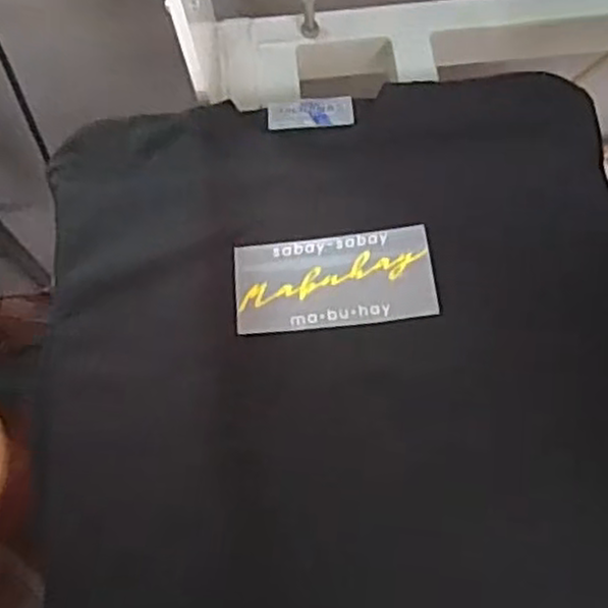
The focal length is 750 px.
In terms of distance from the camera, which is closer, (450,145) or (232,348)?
(232,348)

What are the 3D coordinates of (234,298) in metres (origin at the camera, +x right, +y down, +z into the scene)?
(-0.049, -0.004, 0.547)

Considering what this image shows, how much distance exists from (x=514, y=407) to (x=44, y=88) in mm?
629

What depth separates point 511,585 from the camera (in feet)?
1.557

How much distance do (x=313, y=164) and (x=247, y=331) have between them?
156 mm

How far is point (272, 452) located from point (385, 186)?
223 mm

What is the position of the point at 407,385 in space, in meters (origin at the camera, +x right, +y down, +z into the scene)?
(0.073, 0.057, 0.524)

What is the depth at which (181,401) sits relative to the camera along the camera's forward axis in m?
0.511

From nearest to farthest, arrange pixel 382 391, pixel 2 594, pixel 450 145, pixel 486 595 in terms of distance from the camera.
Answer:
1. pixel 486 595
2. pixel 382 391
3. pixel 450 145
4. pixel 2 594

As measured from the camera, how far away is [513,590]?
1.553 ft

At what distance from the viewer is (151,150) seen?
0.609m

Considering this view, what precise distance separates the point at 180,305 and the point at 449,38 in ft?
1.471

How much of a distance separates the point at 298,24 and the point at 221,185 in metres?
0.301

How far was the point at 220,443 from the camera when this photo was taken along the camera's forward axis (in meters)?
0.504

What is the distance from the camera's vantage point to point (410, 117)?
0.616m

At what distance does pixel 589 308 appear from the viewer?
50.8 cm

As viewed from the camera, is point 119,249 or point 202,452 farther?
point 119,249

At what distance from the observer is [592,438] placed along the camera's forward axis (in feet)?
1.593

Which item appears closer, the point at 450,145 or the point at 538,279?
the point at 538,279

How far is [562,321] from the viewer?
0.506 m

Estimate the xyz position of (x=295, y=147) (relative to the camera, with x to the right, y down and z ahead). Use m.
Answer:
(-0.006, -0.129, 0.614)

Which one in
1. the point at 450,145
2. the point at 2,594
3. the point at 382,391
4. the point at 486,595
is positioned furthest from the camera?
the point at 2,594

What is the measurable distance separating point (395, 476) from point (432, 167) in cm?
23.9
